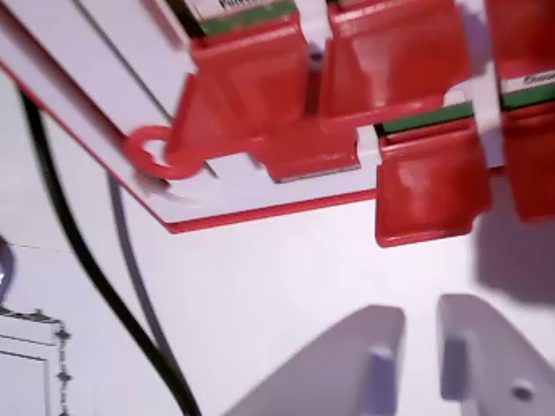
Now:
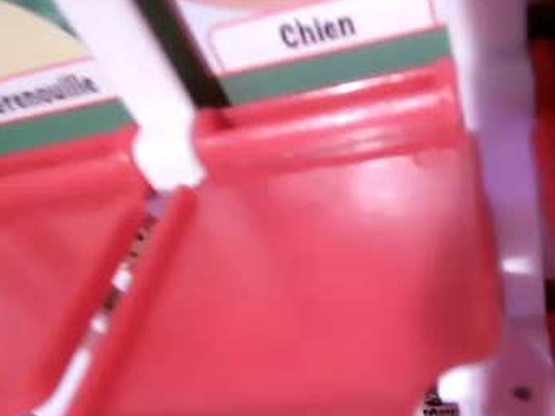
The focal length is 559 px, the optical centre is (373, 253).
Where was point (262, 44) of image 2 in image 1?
out of view
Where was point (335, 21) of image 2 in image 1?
out of view
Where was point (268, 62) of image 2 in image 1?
out of view
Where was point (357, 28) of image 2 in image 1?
out of view
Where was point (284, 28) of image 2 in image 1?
out of view
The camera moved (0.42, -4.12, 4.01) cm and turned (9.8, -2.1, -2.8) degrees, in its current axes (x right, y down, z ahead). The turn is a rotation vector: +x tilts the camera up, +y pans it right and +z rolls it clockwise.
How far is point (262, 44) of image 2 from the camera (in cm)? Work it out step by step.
Same point in image 1: out of view, so can't triangulate
Estimated depth: about 5.3 cm
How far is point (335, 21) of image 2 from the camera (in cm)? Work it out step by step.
Same point in image 1: out of view, so can't triangulate
Estimated depth: about 5.1 cm
